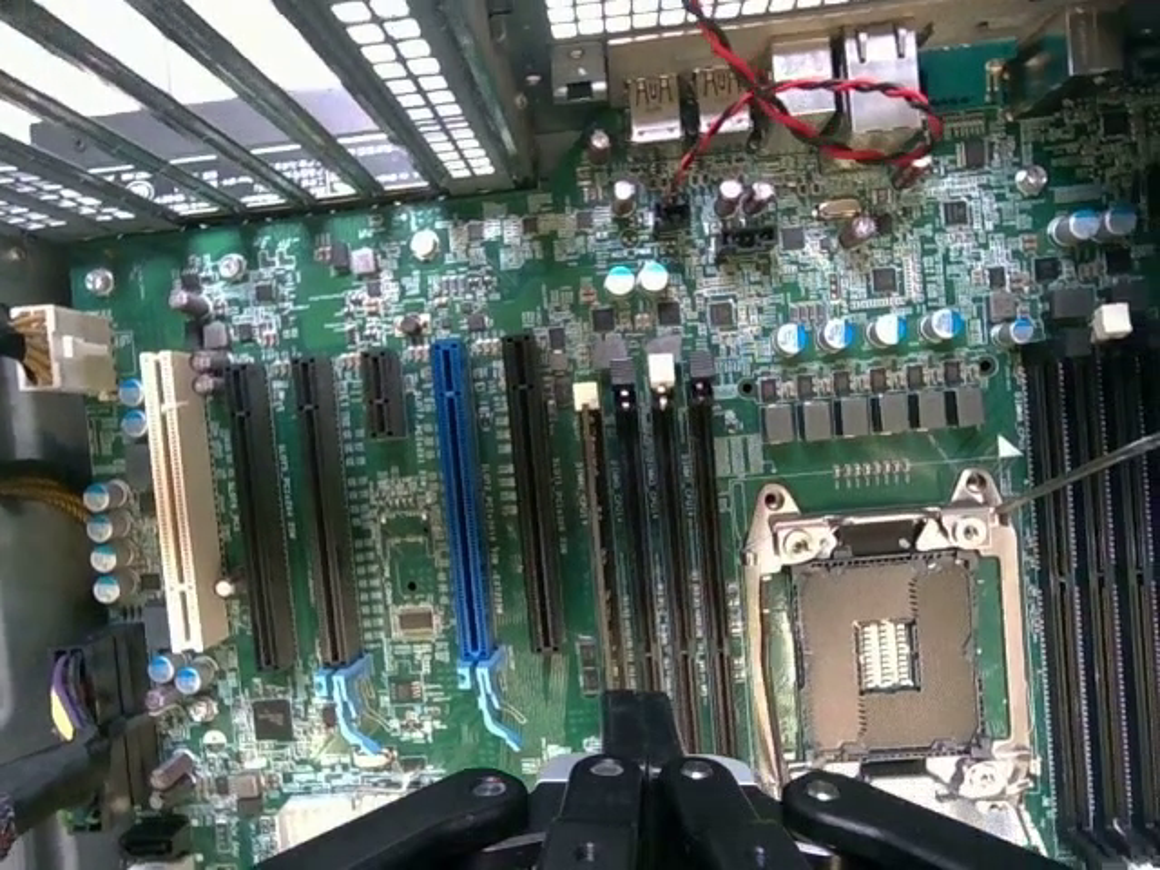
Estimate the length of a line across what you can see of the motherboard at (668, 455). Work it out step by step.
Actual span ≈ 27.9 cm
Endpoints: (92, 465), (1051, 449)
Span in pixels = √((1051 − 92)² + (465 − 449)²) = 959 px
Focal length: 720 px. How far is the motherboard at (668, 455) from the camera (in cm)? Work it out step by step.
Depth = focal length × actual span / span in pixels = 720 × 27.9 / 959 = 20.9 cm
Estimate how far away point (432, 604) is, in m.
0.21
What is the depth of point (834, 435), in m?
0.20
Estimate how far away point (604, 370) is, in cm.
20.3
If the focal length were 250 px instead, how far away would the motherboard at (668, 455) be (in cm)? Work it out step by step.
Depth = focal length × actual span / span in pixels = 250 × 27.9 / 959 = 7.3 cm
